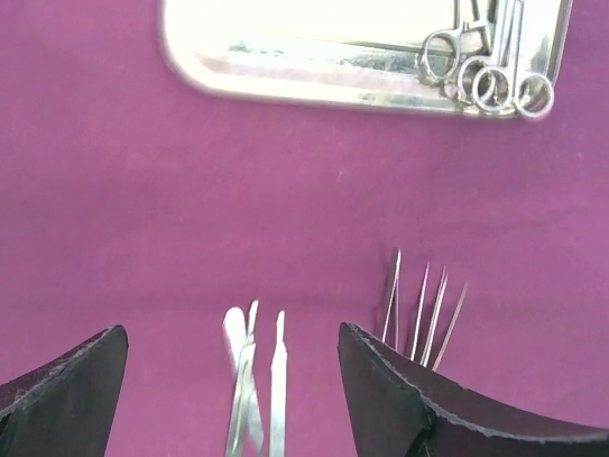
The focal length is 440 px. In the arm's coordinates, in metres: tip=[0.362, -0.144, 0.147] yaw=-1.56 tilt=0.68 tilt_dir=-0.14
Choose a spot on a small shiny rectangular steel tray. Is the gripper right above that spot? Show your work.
Small shiny rectangular steel tray: pixel (321, 43)
Going straight down, the gripper lands at: (216, 259)
Offset right in the picture ≈ 0.064 m
Offset up in the picture ≈ 0.131 m
Picture right, in the arm's axes = (cos(yaw), sin(yaw)) = (cos(-1.56), sin(-1.56)) = (0.011, -1.000)
Picture up, in the arm's axes = (-sin(yaw), cos(yaw)) = (1.000, 0.011)
Move = offset right · picture right + offset up · picture up = 0.064 · (0.011, -1.000) + 0.131 · (1.000, 0.011) = (0.132, -0.063) m
Goal = tip + move = (0.362, -0.144) + (0.132, -0.063) = (0.494, -0.207) m
Length of the move = √(0.132² + (-0.063)²) = 0.146 m
Lined up (within 0.02 m)? 0.146 ≥ 0.02, so no
